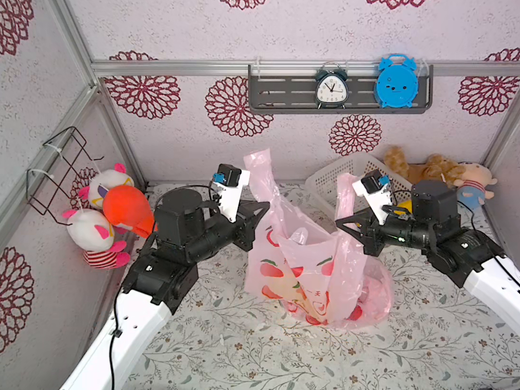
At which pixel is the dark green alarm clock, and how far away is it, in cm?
(331, 89), 91.8 cm
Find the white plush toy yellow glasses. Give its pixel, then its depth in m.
(103, 180), 0.972 m
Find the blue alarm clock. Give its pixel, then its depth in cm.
(397, 81), 91.5 cm
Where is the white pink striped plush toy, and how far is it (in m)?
(89, 230), 0.839 m
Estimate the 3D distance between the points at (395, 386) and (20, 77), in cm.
104.9
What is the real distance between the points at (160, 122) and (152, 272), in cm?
72.9
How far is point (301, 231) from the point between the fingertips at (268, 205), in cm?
8.5
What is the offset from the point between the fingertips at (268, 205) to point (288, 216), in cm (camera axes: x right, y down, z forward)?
3.7, 2.1, 7.4
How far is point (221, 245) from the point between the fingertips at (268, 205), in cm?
13.9
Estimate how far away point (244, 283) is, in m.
0.808
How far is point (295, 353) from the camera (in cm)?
86.7
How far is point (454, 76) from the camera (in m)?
0.992
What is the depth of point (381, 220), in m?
0.641
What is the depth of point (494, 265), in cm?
51.0
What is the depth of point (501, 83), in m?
1.009
